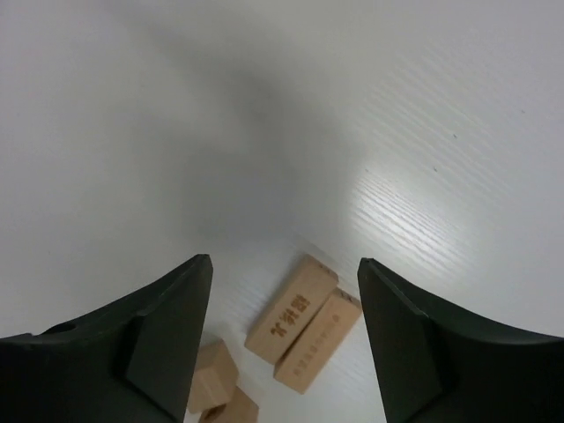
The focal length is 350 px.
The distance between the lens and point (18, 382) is 5 cm.
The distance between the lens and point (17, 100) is 22 cm.
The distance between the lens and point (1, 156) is 23 cm.
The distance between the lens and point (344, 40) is 20 cm.
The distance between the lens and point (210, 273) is 15 cm.
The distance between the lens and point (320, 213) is 22 cm.
